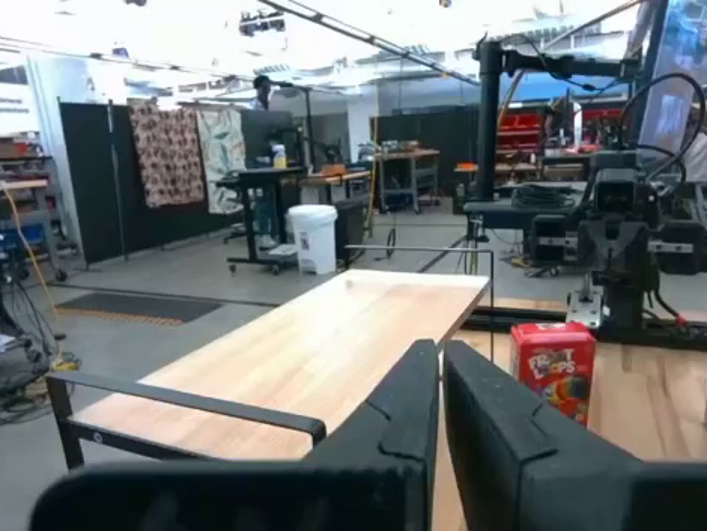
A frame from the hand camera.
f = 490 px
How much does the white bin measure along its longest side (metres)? 0.593
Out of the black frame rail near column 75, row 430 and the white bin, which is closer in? black frame rail
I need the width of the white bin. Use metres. 0.355
